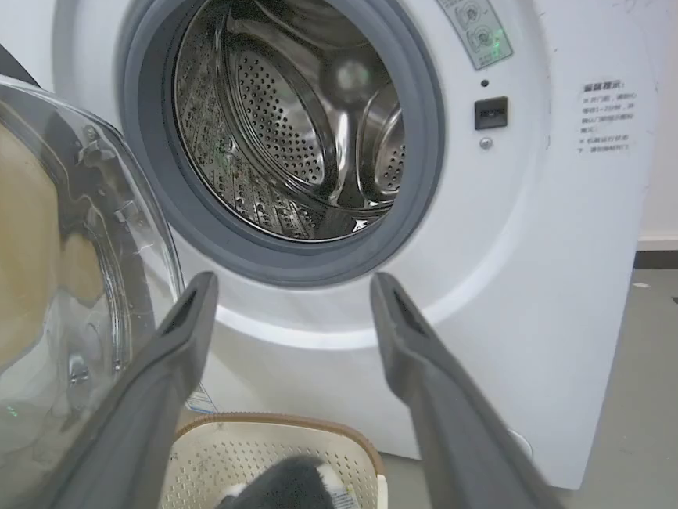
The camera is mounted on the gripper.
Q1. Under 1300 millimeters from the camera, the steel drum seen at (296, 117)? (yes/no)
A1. yes

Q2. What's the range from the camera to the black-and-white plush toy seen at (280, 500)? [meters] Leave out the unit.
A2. 0.416

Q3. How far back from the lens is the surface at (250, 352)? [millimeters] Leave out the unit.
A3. 521

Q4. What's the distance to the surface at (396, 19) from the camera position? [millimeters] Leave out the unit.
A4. 281

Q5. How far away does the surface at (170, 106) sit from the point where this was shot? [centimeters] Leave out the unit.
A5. 42.7

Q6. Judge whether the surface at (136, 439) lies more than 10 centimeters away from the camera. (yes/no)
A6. no

